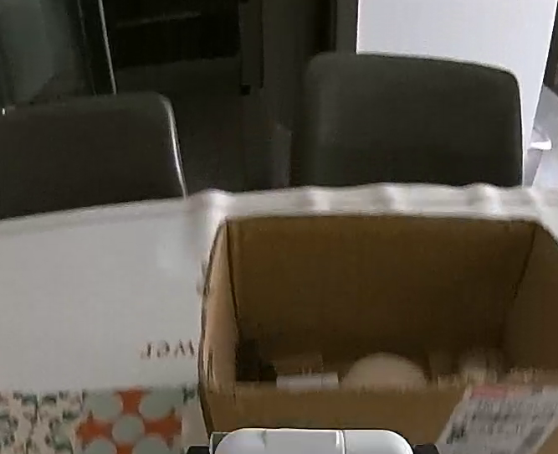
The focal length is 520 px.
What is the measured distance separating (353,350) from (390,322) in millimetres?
42

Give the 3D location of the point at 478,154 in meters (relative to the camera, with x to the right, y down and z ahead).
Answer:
(0.323, -0.129, 0.802)

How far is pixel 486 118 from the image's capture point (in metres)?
0.790

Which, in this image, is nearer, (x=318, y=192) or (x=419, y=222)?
(x=419, y=222)

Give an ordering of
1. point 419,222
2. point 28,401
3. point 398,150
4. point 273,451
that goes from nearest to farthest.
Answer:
point 273,451 < point 419,222 < point 28,401 < point 398,150

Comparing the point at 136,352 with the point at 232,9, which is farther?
the point at 232,9

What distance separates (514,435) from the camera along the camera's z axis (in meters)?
0.258

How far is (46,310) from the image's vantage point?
0.507 m

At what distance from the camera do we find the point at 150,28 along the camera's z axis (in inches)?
121.49

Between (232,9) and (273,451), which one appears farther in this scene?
(232,9)

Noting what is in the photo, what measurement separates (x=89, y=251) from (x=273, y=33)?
1188mm

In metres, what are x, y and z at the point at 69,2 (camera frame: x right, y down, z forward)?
(-0.618, -0.693, 1.351)

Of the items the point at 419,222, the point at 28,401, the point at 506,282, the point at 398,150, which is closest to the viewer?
the point at 419,222

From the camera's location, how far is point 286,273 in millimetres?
376

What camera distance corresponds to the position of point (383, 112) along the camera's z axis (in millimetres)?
797

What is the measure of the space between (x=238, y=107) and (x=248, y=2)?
3.918 feet

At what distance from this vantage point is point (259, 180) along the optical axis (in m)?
1.897

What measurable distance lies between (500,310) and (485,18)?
122.3 centimetres

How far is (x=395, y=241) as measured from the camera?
0.358 meters

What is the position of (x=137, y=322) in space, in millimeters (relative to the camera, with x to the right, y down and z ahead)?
(-140, 90, 487)

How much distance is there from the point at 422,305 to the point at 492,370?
0.088 m

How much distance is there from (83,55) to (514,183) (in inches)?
50.15

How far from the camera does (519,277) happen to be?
37.4 centimetres
